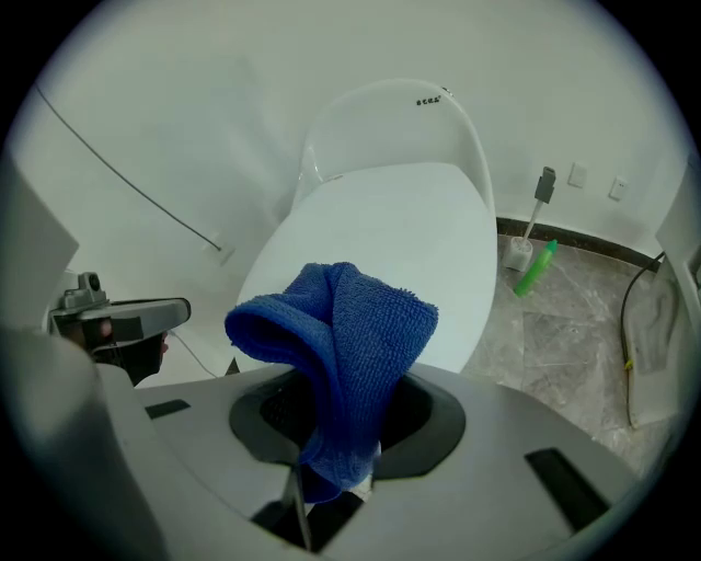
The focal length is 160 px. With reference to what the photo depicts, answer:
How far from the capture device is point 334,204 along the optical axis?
28.7 cm

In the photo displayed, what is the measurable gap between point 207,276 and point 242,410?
676mm

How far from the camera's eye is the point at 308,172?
367 millimetres

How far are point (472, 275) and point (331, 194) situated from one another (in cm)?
28.1

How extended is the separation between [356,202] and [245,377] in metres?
0.274

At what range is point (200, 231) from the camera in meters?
0.451

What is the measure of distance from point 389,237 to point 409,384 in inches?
7.04

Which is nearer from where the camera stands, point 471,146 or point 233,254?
point 471,146

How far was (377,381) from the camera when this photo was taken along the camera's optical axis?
0.213 ft

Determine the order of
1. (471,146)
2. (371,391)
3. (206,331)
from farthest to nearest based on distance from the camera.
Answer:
(206,331)
(471,146)
(371,391)

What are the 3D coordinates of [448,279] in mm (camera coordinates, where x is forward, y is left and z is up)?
(159, -103, -2)

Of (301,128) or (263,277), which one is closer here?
(263,277)

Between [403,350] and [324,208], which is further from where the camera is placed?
[324,208]

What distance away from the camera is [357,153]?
32.9 centimetres

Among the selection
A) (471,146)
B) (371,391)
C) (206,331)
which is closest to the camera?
(371,391)

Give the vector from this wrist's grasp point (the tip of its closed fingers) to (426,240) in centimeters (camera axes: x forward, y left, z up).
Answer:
(8.0, -9.9, 9.8)

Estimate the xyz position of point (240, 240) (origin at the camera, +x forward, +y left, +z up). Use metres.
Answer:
(0.599, 0.453, 0.154)

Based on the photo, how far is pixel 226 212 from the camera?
0.524 metres

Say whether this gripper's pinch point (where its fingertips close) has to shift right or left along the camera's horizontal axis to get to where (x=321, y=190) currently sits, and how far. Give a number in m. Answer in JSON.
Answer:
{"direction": "left", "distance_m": 0.057}

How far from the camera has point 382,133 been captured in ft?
0.931

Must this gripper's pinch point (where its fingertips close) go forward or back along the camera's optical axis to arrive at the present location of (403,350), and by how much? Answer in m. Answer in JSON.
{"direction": "back", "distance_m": 0.038}

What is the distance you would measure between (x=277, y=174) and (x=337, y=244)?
732 mm

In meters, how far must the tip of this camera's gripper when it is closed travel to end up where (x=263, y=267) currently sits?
0.234

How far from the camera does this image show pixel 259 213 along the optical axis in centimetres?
65.5

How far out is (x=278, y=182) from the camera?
0.713m

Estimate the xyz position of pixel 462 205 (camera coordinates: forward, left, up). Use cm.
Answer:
(19.0, -15.3, 9.9)

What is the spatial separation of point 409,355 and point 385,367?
12 millimetres
